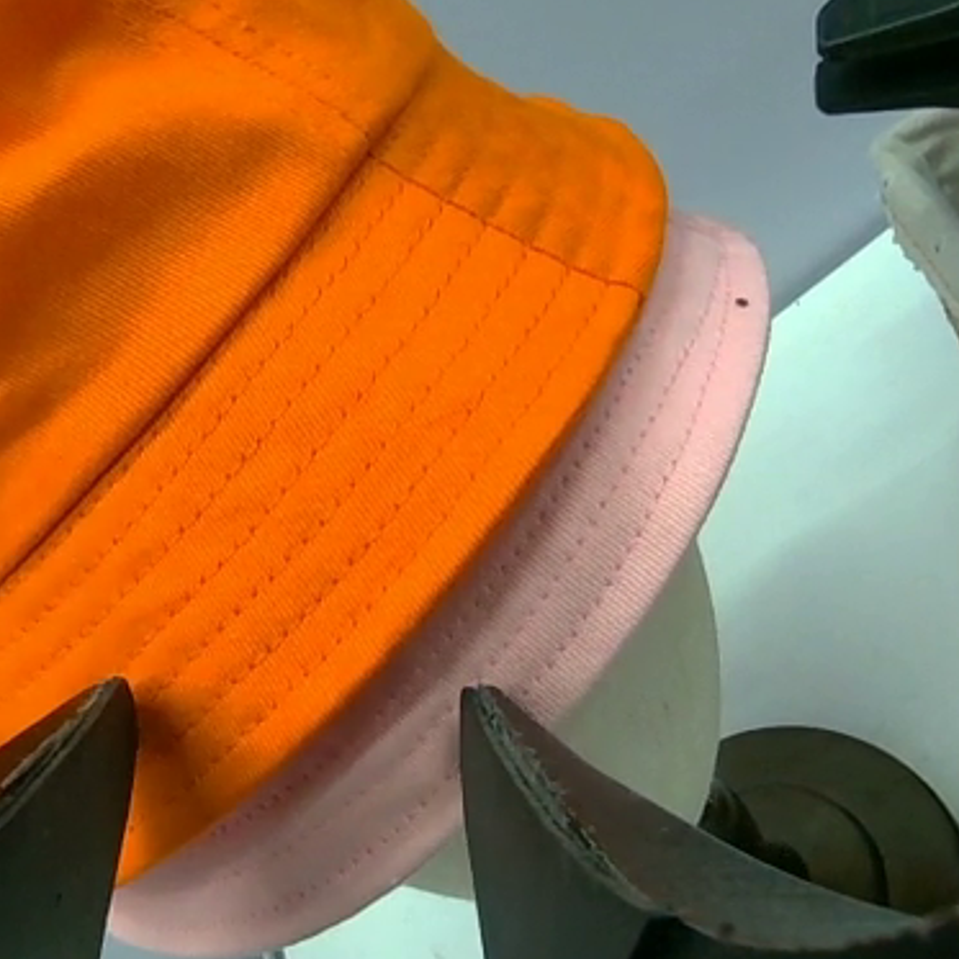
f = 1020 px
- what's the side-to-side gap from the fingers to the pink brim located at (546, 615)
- right 3.5 centimeters
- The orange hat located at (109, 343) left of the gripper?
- yes
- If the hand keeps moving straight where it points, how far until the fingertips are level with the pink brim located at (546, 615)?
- about 0.6 centimeters
